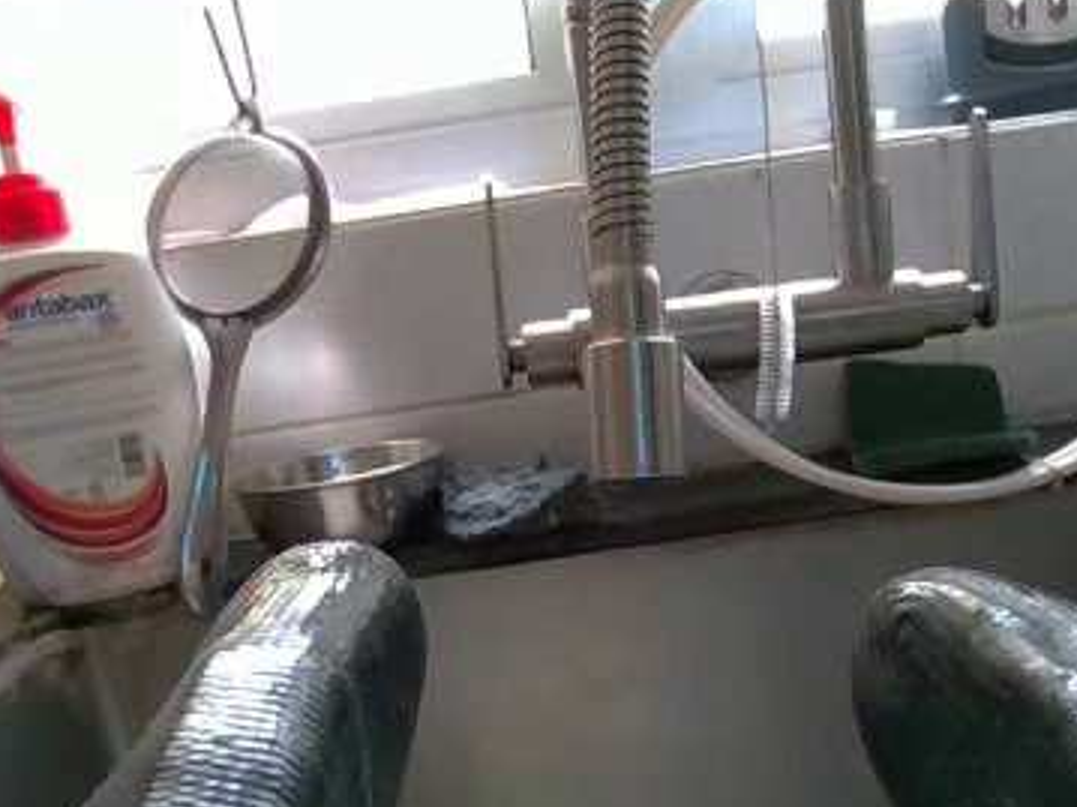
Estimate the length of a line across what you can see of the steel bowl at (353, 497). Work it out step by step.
Real size ~ 7.6 cm
Edge pixels: (246, 513), (439, 485)
Size in the image = sqrt((439 - 246)**2 + (513 - 485)**2) = 195 px
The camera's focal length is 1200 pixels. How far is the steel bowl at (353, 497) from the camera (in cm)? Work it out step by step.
Distance = focal length * real size / size in the image = 1200 * 7.6 / 195 = 46.8 cm
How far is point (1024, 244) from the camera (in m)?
0.489
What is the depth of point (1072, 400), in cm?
50.4
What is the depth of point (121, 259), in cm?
44.9
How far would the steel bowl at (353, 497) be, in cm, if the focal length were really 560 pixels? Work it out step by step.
Distance = focal length * real size / size in the image = 560 * 7.6 / 195 = 21.8 cm
